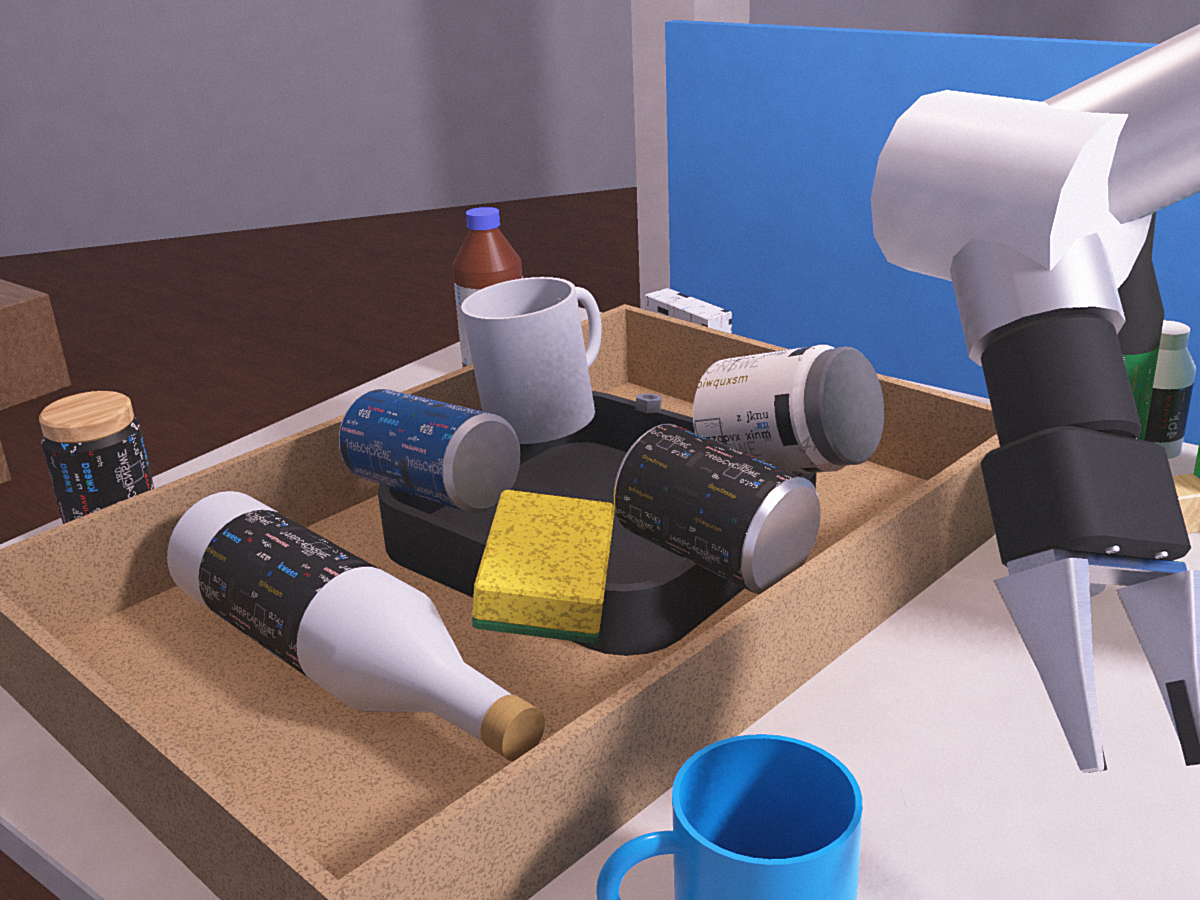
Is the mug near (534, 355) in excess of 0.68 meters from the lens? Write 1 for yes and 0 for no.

1

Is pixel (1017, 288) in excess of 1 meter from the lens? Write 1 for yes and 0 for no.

0

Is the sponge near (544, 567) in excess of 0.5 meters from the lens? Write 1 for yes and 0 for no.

1

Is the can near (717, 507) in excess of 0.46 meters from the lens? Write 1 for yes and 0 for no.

1

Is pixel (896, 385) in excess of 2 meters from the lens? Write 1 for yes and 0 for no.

0

